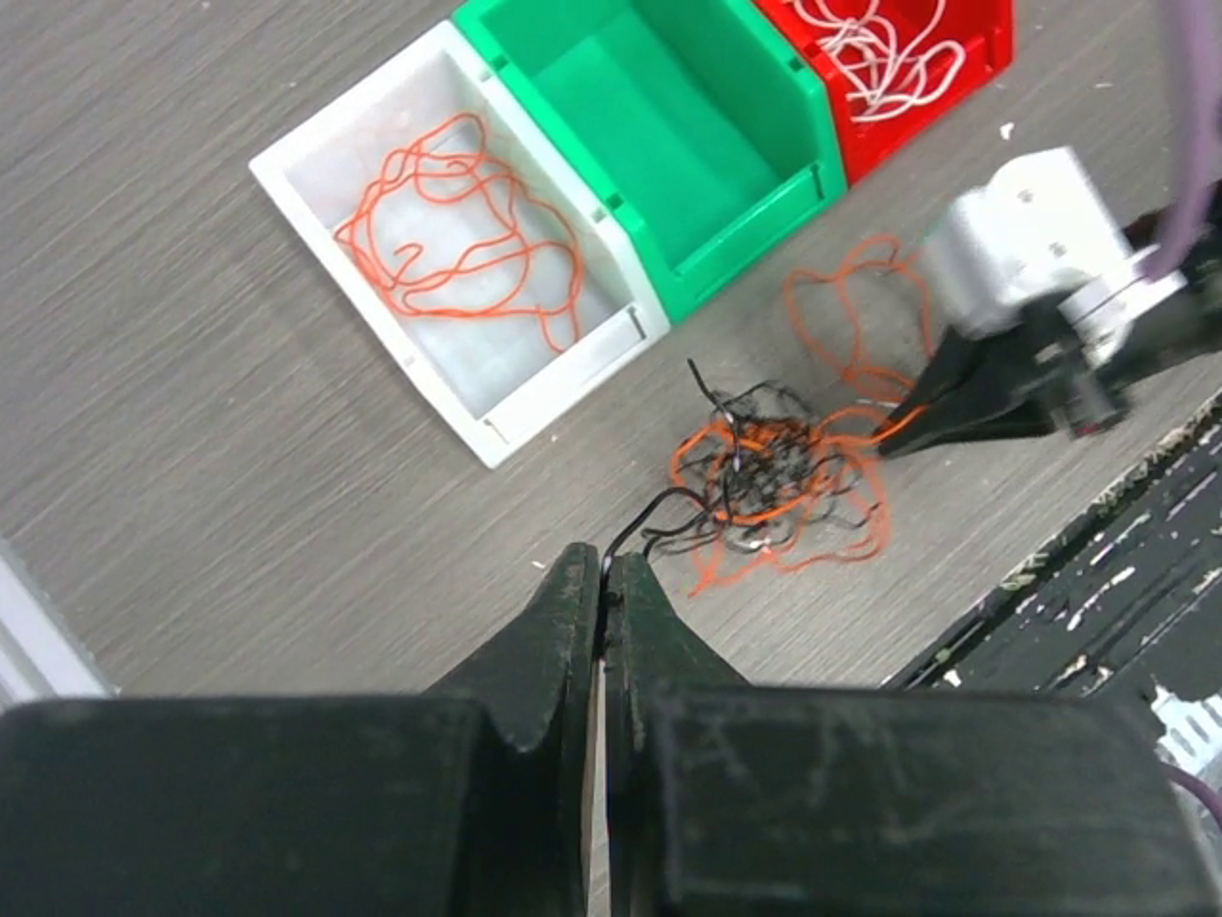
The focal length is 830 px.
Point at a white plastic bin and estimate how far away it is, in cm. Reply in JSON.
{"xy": [484, 367], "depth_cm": 45.7}
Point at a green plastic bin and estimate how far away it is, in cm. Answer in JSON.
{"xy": [669, 90], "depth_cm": 47.3}
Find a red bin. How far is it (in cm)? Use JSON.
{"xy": [928, 81], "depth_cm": 41.8}
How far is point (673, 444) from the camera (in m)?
0.456
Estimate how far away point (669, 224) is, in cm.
46.5
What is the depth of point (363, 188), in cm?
43.0
